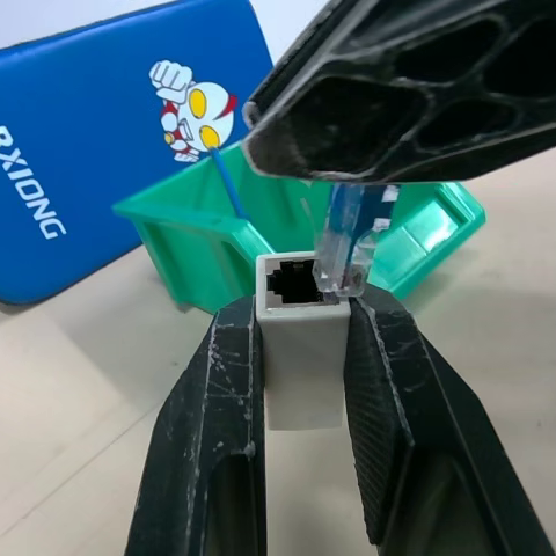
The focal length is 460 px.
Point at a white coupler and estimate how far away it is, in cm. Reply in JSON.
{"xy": [298, 360], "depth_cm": 8.6}
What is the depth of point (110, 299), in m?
0.342
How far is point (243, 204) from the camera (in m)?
0.300
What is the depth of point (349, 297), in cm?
8.3
